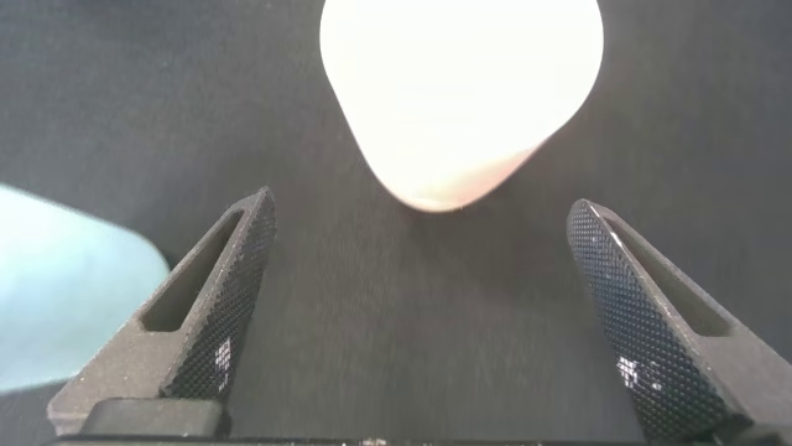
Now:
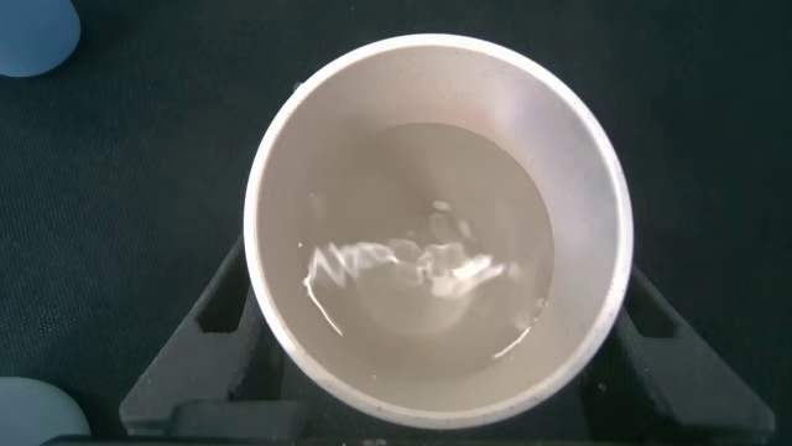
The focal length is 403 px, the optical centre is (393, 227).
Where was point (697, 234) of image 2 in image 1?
[675, 131]
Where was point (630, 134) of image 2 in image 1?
[622, 49]
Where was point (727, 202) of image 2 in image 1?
[702, 105]
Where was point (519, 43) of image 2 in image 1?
out of view
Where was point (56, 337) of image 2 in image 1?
[138, 206]
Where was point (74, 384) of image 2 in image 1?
[155, 242]
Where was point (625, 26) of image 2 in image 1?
out of view
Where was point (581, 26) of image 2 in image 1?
out of view
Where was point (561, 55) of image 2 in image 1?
out of view
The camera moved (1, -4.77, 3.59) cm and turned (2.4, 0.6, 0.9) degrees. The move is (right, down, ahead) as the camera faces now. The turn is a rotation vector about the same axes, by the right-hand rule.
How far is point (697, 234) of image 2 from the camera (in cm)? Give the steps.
Same point in image 1: (675, 131)
Lens distortion: small
Without the rotation = (675, 131) rotated by (-2.4, -0.6, -0.9) degrees = (665, 145)
Parallax in y = 145 - 234 = -89 px
Pixels from centre = 145 - 227 = -82 px
Depth = (focal length · move down - pixels from centre · move ahead) / parallax = (403 · (-4.77) - (-82) · 3.59) / (-89) = (-1922.31 - (-294.38)) / (-89) = -1627.93 / (-89) = 18.3 cm
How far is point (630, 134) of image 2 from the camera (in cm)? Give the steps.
Same point in image 1: (622, 49)
Lens distortion: small
Without the rotation = (622, 49) rotated by (-2.4, -0.6, -0.9) degrees = (610, 66)
Parallax in y = 66 - 134 = -68 px
Pixels from centre = 66 - 227 = -161 px
Depth = (focal length · move down - pixels from centre · move ahead) / parallax = (403 · (-4.77) - (-161) · 3.59) / (-68) = (-1922.31 - (-577.99)) / (-68) = -1344.32 / (-68) = 19.8 cm
